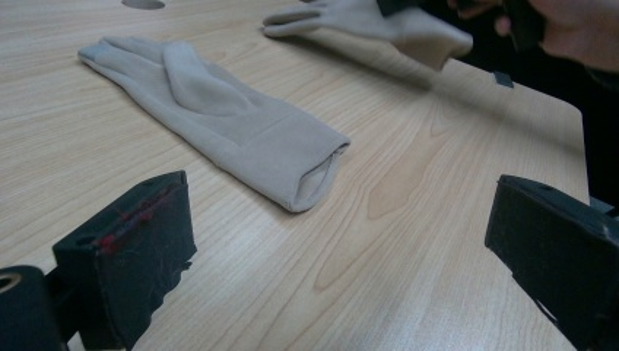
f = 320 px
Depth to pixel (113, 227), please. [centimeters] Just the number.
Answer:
6.2
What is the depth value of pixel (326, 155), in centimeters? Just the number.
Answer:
22.3
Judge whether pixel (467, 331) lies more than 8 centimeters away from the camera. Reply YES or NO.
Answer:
YES
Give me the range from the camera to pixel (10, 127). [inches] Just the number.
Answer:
7.6
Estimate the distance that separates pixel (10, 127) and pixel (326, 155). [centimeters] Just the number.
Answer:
19.8
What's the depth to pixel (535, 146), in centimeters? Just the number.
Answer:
29.7
